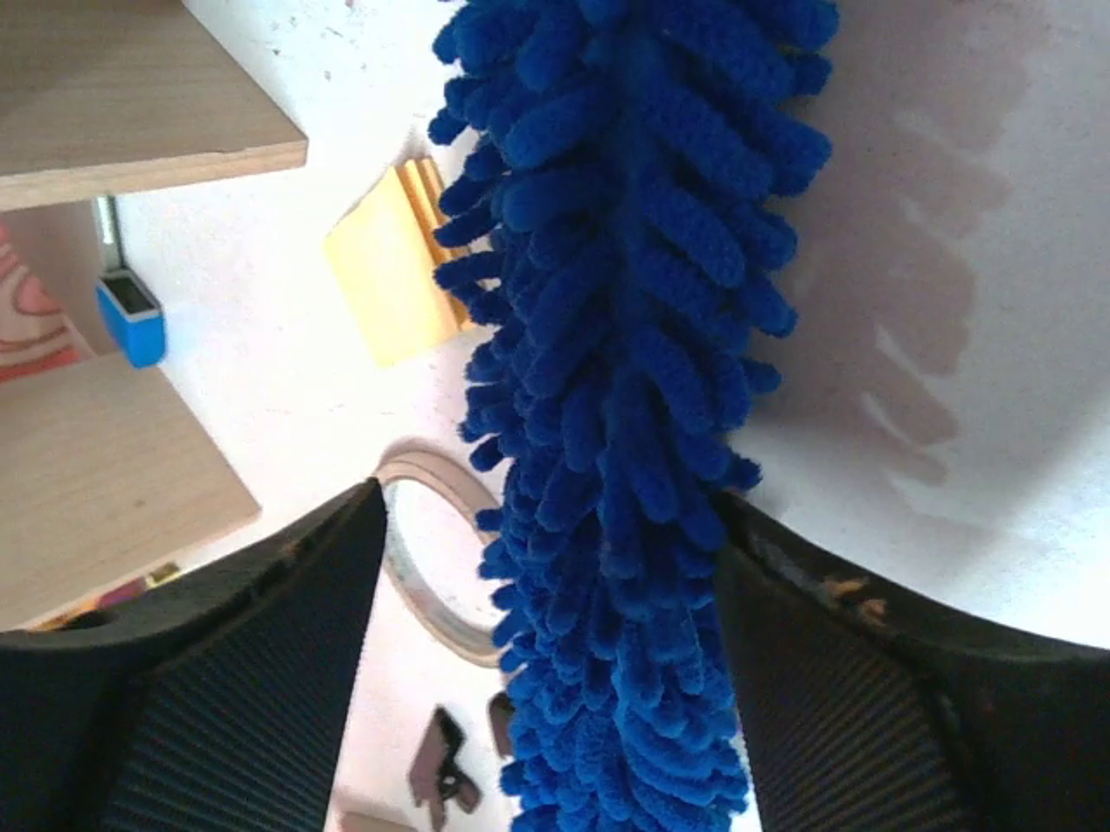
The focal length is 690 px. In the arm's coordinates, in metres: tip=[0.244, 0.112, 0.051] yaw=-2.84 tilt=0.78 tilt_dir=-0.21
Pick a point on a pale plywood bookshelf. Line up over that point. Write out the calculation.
Pale plywood bookshelf: at (117, 484)
Spot straight below the gripper: (545, 503)
Gap right in the picture ≈ -0.321 m
Gap up in the picture ≈ -0.141 m (as if seen from straight overhead; perspective puts the point's pixel above the landing spot)
Picture right, in the arm's axes = (cos(yaw), sin(yaw)) = (cos(-2.84), sin(-2.84)) = (-0.955, -0.297)
Picture up, in the arm's axes = (-sin(yaw), cos(yaw)) = (0.297, -0.955)
Move = gap right × picture right + gap up × picture up = -0.321 × (-0.955, -0.297) + (-0.141) × (0.297, -0.955) = (0.265, 0.230) m
New position = tip + move = (0.244, 0.112) + (0.265, 0.230) = (0.509, 0.342) m
Length of the move = √(0.265² + 0.230²) = 0.351 m
Lined up already (within 0.02 m)? 0.351 ≥ 0.02, so no
